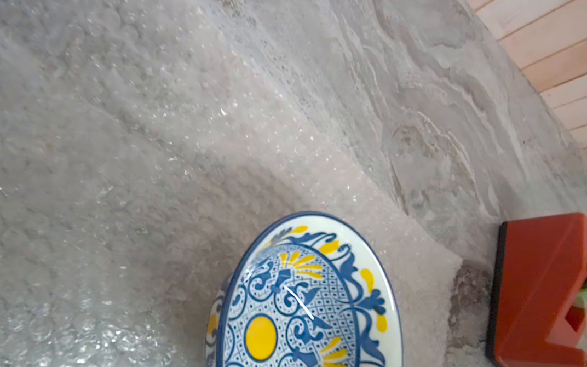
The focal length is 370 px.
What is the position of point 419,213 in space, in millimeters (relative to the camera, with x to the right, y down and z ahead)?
(104, 28, 362)

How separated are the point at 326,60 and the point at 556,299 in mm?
290

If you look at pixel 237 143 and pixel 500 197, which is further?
pixel 500 197

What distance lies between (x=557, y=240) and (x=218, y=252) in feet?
1.187

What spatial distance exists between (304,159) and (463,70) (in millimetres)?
292

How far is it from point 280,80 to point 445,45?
0.264 m

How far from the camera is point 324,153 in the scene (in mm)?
288

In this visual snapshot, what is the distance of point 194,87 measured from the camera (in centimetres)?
21.6

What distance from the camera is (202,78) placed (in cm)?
22.2

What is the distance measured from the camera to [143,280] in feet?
0.551

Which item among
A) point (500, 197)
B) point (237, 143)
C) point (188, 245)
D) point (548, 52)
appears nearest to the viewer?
point (188, 245)

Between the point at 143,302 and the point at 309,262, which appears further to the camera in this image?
the point at 309,262

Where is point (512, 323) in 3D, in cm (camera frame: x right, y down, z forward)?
(19.7, 12.6, 39.8)

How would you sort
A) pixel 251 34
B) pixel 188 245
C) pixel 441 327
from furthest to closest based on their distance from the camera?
pixel 441 327 → pixel 251 34 → pixel 188 245

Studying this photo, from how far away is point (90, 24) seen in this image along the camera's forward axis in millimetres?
178

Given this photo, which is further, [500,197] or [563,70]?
[563,70]

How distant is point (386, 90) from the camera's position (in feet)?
1.198

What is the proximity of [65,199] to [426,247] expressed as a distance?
30.4cm

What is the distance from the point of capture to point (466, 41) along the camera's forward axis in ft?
1.665

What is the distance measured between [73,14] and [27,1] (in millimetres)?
21

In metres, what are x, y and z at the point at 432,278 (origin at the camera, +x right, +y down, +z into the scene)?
(0.115, 0.080, 0.355)

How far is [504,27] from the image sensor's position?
0.581m

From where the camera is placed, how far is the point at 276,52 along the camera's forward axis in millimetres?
274
